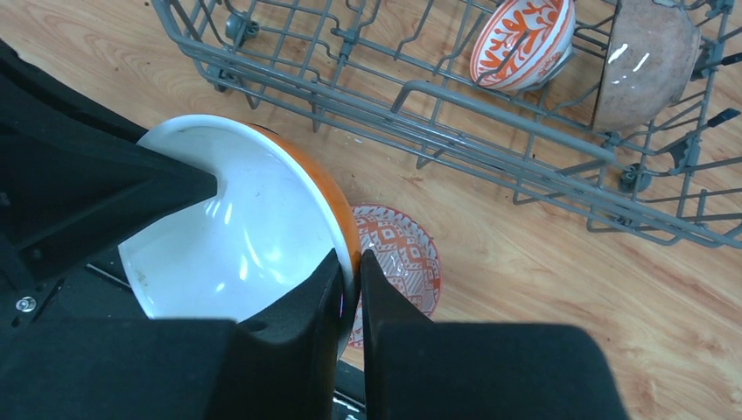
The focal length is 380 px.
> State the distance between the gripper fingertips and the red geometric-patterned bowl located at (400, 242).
approx 17.5 centimeters
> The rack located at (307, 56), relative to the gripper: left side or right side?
Left for the rack located at (307, 56).
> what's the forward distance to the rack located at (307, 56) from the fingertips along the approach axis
About 30.6 centimeters.
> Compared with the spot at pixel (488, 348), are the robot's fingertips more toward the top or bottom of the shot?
The robot's fingertips are closer to the top edge than the spot at pixel (488, 348).
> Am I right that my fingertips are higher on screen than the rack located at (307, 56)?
No.
